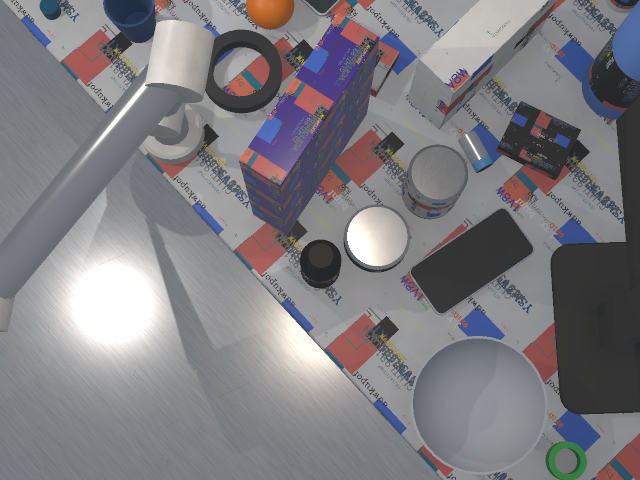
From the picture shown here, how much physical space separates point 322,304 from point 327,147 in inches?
8.94

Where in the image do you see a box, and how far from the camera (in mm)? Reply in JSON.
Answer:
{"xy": [310, 124], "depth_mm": 1188}

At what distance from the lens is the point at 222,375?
218.4 cm

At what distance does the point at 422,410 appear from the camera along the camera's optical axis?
140.3 cm

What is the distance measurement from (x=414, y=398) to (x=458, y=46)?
432mm

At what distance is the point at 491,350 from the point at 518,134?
286 mm

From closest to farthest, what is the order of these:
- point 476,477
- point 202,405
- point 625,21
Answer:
point 625,21 < point 476,477 < point 202,405

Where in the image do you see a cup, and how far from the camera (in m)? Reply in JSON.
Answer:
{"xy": [132, 15], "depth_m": 1.512}

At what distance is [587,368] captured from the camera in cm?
142.9

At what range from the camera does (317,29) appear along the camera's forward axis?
59.65 inches

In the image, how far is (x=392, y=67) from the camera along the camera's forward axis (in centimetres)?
149.5

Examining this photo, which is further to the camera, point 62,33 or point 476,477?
point 62,33

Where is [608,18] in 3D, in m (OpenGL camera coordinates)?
(0.392, 0.301, -1.521)

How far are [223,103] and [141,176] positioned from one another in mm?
816

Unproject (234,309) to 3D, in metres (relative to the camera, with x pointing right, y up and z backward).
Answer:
(-0.168, -0.137, -2.207)

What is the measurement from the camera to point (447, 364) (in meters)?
1.42

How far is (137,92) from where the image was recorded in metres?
1.17

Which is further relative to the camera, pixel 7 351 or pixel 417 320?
pixel 7 351

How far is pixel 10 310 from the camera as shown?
4.093 feet
